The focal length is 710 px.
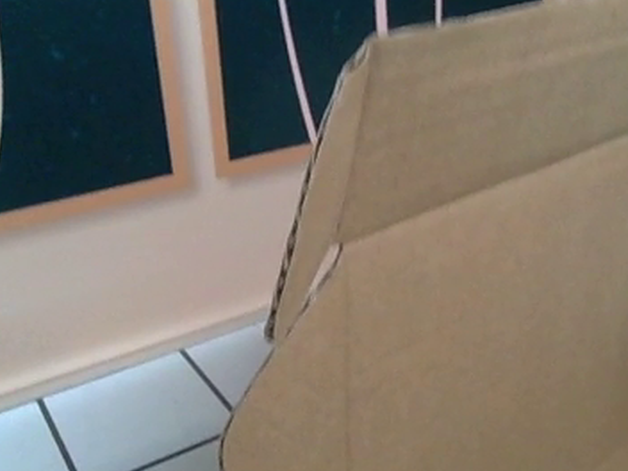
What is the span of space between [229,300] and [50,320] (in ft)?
0.44

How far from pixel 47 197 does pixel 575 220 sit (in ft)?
1.12

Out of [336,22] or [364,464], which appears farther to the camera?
[336,22]

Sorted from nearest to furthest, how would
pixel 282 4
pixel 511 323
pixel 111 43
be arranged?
pixel 511 323 < pixel 111 43 < pixel 282 4

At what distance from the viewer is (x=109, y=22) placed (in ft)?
1.44

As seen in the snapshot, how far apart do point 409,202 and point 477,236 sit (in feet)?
0.11

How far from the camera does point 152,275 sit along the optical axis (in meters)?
0.51

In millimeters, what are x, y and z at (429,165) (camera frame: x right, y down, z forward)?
(26, -16, 161)

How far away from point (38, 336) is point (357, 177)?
0.39m

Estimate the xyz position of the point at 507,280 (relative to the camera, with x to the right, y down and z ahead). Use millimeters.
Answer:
(57, 14, 207)

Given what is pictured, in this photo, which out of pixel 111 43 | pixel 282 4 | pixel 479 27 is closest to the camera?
pixel 479 27

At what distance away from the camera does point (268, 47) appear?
50.2 centimetres

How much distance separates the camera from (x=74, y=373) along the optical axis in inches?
18.69

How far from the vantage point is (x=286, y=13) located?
1.644 feet

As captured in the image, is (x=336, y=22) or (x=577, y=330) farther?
(x=336, y=22)

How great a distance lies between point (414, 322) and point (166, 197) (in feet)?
1.12

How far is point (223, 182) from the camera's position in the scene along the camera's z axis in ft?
1.70

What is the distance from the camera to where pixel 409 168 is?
156mm

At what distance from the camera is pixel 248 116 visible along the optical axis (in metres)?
0.51

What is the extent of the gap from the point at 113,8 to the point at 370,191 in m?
0.34

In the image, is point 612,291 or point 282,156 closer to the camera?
point 612,291

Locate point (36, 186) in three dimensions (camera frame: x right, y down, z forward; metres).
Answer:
(-0.174, -0.030, 0.447)

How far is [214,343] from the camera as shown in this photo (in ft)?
1.65
